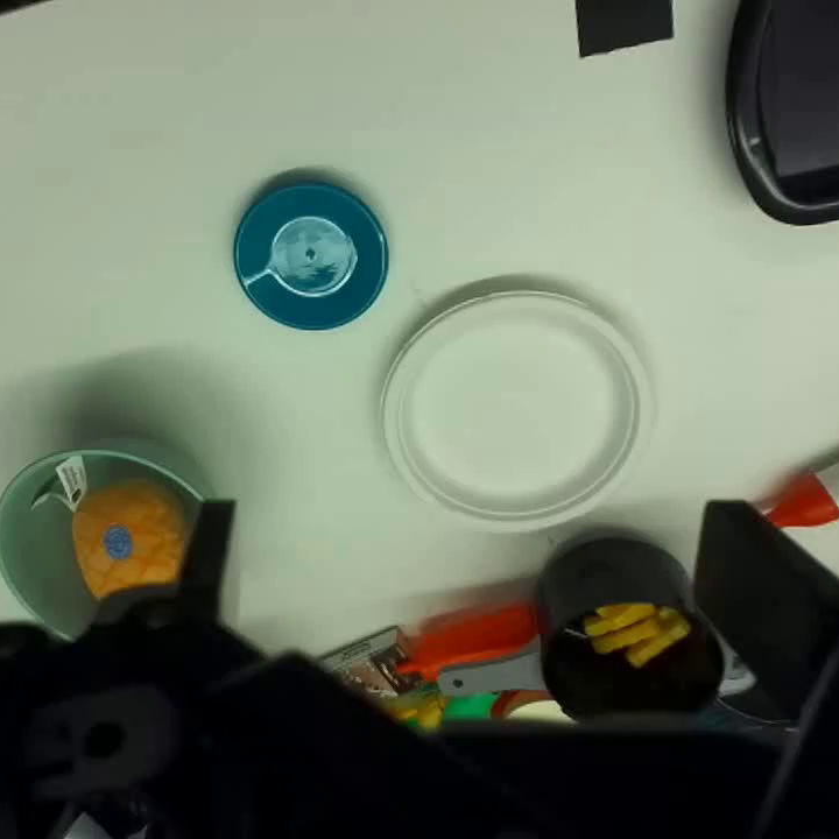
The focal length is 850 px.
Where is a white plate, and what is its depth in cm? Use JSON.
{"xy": [515, 406], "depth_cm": 57.6}
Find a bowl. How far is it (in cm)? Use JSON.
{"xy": [34, 557], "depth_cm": 60.1}
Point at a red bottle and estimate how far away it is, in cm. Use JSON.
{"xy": [837, 491], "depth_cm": 54.5}
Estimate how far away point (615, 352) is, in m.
0.540
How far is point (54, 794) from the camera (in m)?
0.105
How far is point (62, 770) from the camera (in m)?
0.111
